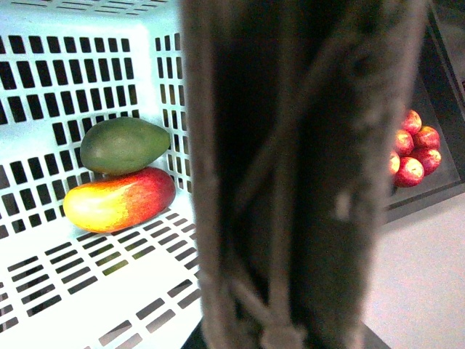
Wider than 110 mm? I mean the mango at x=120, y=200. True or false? false
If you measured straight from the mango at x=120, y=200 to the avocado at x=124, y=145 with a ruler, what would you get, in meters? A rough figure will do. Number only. 0.05
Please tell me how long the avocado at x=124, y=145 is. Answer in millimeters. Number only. 90
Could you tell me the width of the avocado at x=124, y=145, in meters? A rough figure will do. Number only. 0.06
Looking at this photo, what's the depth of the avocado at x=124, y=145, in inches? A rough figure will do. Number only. 11
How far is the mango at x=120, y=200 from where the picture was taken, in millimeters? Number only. 284
